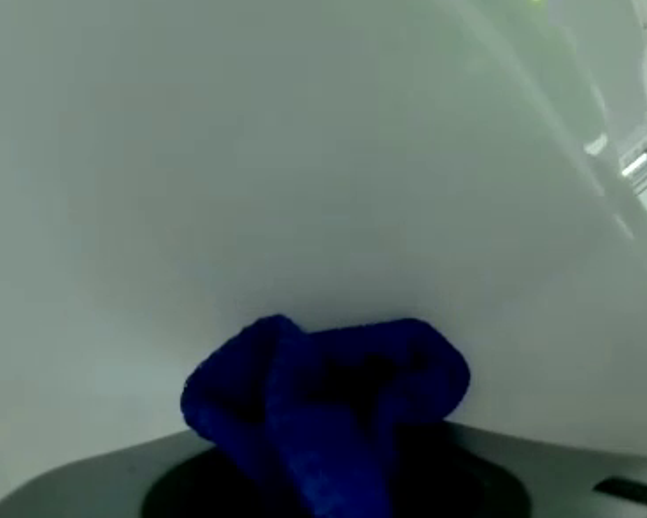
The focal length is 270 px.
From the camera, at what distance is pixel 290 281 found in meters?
0.092

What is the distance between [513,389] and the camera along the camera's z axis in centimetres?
9.7

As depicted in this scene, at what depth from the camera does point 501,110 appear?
0.280ft

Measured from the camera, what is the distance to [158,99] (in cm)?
8.6

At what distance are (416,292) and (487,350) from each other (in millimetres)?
42

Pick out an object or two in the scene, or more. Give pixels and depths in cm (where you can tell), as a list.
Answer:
- white inner wall [198, 147]: 8.8 cm
- bunched blue cloth [324, 412]

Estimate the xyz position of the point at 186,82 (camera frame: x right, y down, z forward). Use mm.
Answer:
(-52, -68, 86)

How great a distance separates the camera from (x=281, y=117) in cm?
8.7

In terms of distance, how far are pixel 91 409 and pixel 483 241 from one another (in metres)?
0.194

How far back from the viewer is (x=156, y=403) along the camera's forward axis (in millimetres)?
98

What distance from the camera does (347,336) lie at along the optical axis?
0.328ft

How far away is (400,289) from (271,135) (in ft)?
0.231

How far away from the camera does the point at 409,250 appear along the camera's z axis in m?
0.091

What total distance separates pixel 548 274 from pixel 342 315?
0.088m

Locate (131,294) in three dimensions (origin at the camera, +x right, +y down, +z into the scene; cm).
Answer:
(-7.7, 1.3, 9.3)
